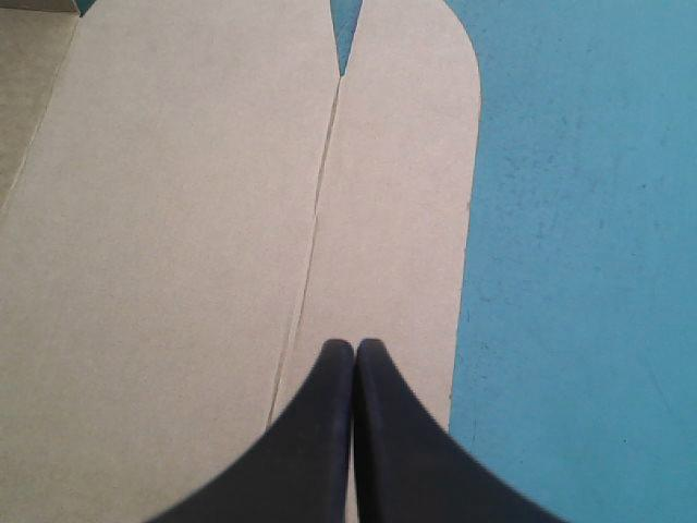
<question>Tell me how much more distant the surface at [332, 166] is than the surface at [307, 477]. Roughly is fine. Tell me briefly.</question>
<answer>That's about 29 cm.</answer>
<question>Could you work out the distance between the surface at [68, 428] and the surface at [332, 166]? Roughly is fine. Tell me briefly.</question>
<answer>I'd say 22 cm.</answer>
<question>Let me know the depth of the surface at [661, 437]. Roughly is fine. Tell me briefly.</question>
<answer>About 32 cm from the camera.</answer>
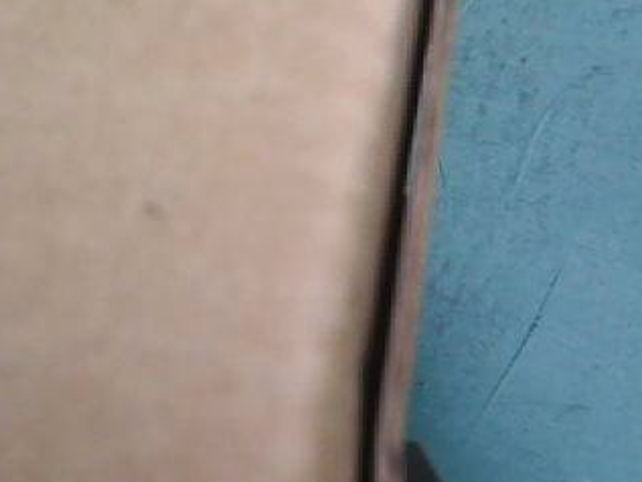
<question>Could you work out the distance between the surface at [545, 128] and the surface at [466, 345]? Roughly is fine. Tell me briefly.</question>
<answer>I'd say 7 cm.</answer>
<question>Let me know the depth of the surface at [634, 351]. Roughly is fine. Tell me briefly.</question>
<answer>About 28 cm from the camera.</answer>
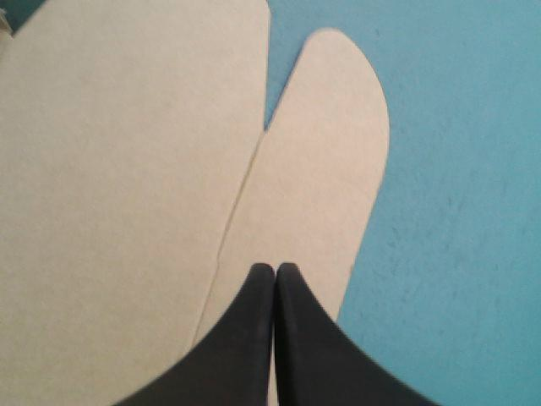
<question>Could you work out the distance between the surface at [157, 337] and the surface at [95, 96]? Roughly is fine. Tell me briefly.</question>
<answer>I'd say 18 cm.</answer>
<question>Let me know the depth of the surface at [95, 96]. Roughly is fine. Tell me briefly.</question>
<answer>About 30 cm from the camera.</answer>
